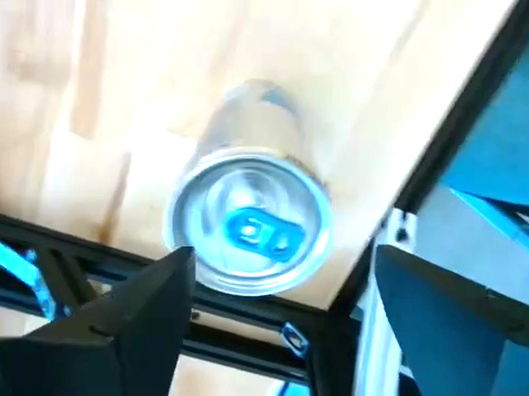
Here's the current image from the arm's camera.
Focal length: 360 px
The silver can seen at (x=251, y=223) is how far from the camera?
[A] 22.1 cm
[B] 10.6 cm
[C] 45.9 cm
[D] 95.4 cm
B
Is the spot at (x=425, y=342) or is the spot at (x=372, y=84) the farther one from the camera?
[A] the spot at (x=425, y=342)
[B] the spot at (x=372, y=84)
B
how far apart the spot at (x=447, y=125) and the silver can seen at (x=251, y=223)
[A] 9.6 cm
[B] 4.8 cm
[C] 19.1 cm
C
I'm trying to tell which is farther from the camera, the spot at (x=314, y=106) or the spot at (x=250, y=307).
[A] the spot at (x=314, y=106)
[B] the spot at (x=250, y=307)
B
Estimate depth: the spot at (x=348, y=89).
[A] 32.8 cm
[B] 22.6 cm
B
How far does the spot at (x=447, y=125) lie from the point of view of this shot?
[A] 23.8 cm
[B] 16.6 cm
A
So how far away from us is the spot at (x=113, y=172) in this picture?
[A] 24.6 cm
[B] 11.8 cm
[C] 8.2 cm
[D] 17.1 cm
A
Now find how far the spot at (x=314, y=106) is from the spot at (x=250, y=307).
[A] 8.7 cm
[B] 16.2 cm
B
